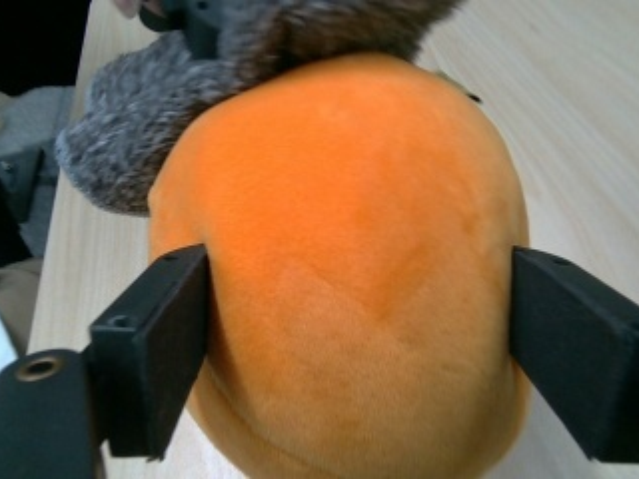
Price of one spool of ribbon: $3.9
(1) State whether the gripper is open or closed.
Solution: The gripper is open, with its jaws apart around a soft object.
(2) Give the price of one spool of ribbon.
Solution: $3.9
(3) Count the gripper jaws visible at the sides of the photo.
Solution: Two jaws.
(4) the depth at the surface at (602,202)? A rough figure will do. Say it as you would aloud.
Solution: two hundred nineteen millimetres
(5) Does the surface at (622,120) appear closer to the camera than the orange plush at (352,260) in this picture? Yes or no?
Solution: no
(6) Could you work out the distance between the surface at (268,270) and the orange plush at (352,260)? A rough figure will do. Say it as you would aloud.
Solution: sixteen millimetres
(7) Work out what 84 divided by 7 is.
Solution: 84 divided by 7 is 12.
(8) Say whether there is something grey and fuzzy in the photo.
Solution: Yes, there is.
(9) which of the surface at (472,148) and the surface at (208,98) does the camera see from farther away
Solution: the surface at (208,98)
